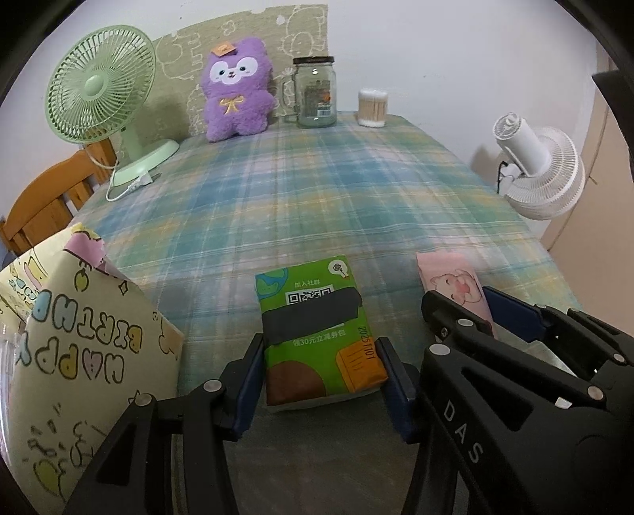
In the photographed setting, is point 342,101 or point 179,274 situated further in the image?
point 342,101

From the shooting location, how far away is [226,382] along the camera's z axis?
0.08 m

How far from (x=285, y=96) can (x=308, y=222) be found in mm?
387

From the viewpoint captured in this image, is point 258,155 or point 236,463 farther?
point 258,155

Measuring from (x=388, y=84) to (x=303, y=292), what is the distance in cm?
55.0

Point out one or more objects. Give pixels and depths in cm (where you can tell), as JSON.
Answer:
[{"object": "birthday gift bag", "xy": [79, 348]}, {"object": "green tissue pack", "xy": [317, 328], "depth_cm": 10.4}]

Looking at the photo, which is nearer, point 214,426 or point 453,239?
point 214,426

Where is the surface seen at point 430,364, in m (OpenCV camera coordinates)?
(0.033, 0.026, 0.065)

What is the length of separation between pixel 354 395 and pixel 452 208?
0.20 m

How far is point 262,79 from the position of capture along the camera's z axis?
32.5cm

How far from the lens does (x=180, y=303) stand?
153 millimetres

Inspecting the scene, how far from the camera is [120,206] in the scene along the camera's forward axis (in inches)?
10.34

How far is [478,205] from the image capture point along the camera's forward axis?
0.714 ft

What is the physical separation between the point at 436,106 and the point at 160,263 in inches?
25.50

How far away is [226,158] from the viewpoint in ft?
1.02

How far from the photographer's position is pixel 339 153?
0.29 m

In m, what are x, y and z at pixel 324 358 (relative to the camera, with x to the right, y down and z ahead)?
(0.002, 0.033, 0.096)

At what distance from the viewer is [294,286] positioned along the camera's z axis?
0.392ft
